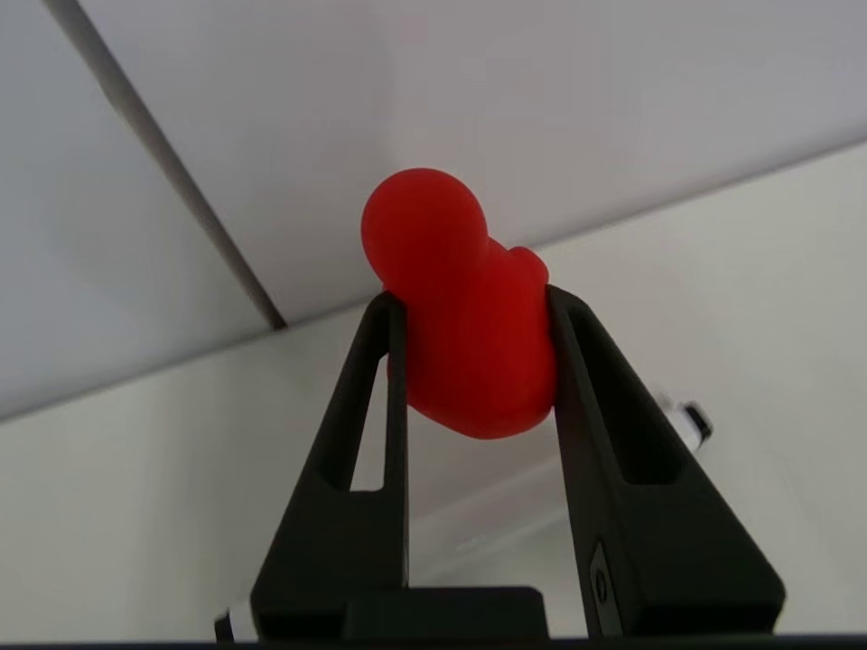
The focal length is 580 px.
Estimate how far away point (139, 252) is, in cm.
17.9
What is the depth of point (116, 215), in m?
0.165
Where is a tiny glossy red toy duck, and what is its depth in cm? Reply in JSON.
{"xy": [469, 312], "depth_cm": 11.4}
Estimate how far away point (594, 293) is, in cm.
22.3
